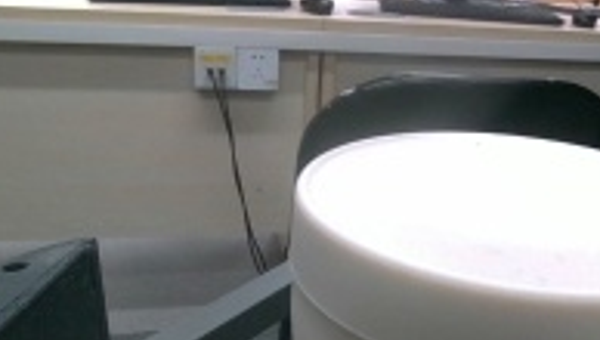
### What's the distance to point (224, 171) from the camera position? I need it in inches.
61.0 in

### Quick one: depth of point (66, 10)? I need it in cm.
139.5 cm

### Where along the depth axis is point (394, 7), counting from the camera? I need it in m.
1.622 m

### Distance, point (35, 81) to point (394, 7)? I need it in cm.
81.0 cm

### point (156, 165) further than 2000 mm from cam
no

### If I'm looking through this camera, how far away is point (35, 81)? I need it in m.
1.433 m

